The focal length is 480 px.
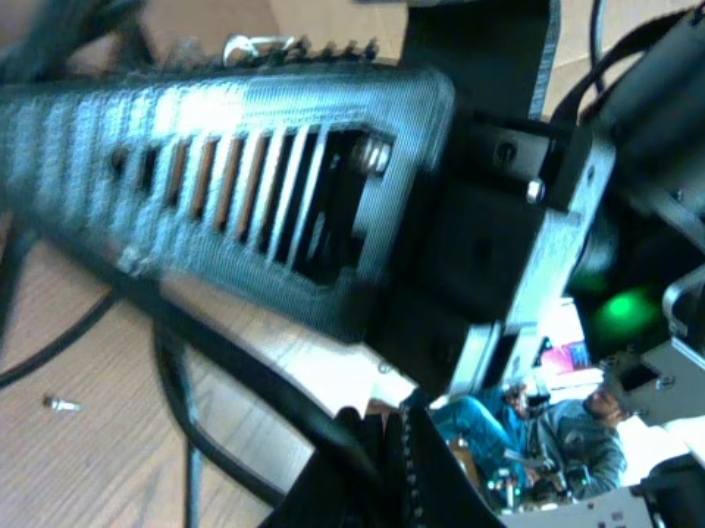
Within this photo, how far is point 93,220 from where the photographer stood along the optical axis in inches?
3.23

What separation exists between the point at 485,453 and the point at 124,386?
183.6 centimetres

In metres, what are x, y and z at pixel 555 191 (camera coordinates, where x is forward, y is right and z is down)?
(0.102, 0.045, -0.016)

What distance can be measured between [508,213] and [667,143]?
0.07m

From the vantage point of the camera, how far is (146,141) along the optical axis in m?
0.08

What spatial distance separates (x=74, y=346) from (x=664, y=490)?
1.489 ft

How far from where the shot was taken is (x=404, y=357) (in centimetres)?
11.2

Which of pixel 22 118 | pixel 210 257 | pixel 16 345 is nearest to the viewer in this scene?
pixel 22 118

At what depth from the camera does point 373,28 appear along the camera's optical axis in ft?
2.53

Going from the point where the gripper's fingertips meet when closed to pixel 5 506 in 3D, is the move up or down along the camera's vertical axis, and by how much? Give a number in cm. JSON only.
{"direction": "down", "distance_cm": 10.5}

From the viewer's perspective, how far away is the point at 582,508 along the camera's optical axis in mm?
389

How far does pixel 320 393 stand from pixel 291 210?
0.59 metres

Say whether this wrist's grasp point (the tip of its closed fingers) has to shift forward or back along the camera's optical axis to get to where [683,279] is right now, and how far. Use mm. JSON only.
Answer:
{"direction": "forward", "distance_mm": 56}

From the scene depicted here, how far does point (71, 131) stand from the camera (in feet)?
0.25

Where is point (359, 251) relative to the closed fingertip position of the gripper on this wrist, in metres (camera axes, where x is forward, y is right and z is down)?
(0.013, -0.004, -0.037)

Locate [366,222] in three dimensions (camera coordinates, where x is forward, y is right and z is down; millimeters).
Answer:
(105, 3, -9)

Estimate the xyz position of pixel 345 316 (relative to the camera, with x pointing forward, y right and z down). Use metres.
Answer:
(0.111, -0.001, 0.012)

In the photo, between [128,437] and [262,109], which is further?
[128,437]

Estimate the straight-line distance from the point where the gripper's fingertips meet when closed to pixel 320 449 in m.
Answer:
0.03

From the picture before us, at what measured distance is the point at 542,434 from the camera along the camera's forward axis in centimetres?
195.5

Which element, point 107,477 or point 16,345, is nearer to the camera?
point 16,345

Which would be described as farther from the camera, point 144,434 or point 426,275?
point 144,434

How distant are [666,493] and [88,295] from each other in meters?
0.47

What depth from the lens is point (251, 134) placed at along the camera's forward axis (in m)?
0.09

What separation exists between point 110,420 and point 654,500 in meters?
0.42

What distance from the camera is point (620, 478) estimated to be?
1647 mm

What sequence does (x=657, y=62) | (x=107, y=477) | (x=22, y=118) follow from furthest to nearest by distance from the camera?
(x=107, y=477), (x=657, y=62), (x=22, y=118)
